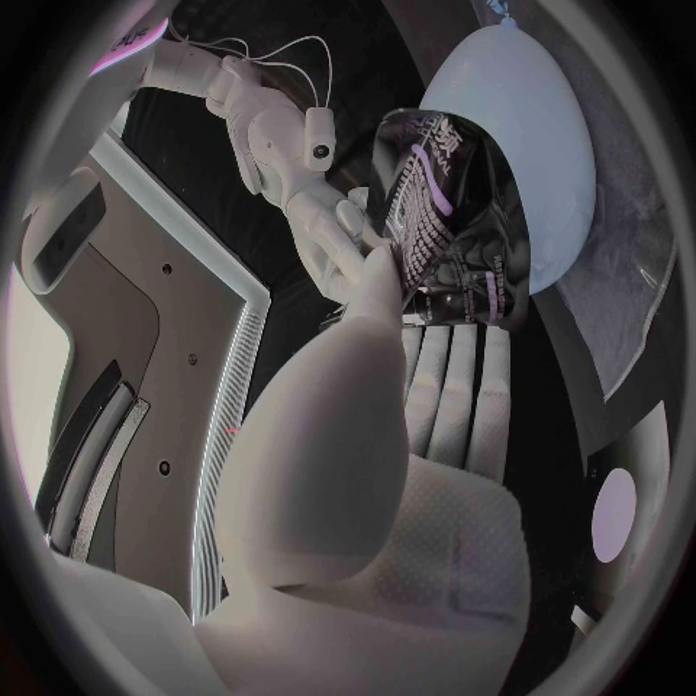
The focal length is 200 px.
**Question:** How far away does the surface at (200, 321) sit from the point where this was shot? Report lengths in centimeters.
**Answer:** 109.7 centimeters

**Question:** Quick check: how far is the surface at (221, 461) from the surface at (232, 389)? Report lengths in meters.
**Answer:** 0.396 meters

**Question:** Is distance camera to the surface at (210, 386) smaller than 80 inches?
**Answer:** yes

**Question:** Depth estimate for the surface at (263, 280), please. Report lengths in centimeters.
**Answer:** 150.3 centimeters

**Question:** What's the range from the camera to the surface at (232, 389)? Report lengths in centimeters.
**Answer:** 119.2 centimeters

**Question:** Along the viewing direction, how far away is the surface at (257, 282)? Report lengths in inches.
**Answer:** 57.4 inches

